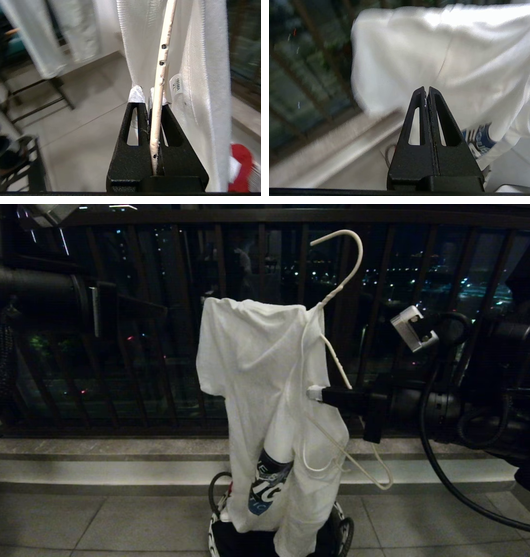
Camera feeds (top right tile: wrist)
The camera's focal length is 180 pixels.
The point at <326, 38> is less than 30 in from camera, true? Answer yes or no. Yes
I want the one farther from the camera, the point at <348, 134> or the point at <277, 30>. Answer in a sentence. Comparing the point at <348, 134> with the point at <277, 30>, the object at greater depth is the point at <348, 134>.
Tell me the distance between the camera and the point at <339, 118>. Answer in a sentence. The range from the camera to the point at <339, 118> is 32.8 in.
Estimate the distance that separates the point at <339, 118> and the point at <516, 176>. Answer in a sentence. The direct distance between the point at <339, 118> and the point at <516, 176> works out to 37.3 in.
